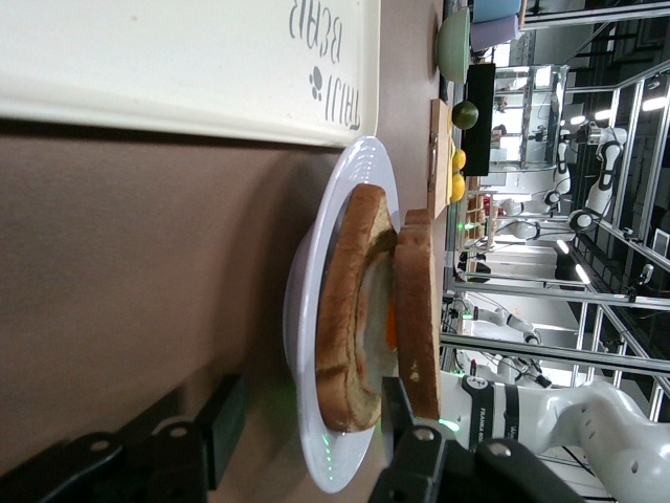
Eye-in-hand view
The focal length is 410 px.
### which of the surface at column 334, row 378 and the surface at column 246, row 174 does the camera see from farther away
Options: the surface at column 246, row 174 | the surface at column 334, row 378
the surface at column 334, row 378

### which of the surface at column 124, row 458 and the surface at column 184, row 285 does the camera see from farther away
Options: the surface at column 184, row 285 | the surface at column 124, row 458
the surface at column 184, row 285

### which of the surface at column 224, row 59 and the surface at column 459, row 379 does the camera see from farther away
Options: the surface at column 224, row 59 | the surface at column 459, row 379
the surface at column 459, row 379

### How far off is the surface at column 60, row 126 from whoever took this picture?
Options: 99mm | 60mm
99mm

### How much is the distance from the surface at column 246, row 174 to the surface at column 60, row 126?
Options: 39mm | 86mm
86mm

